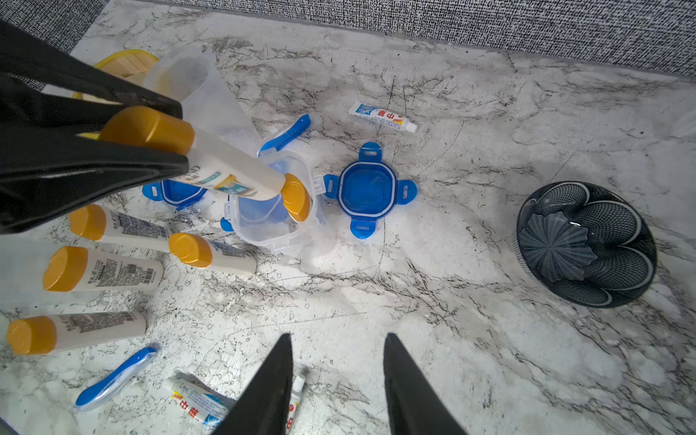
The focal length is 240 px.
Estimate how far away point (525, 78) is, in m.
0.366
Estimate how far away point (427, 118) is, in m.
0.376
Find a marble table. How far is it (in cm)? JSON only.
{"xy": [452, 301], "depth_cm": 29.3}
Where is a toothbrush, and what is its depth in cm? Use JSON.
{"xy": [290, 131], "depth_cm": 38.5}
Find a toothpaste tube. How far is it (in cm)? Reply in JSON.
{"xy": [383, 116], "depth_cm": 36.9}
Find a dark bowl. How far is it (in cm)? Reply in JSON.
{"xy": [586, 245], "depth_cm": 27.1}
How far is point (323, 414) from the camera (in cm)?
27.6
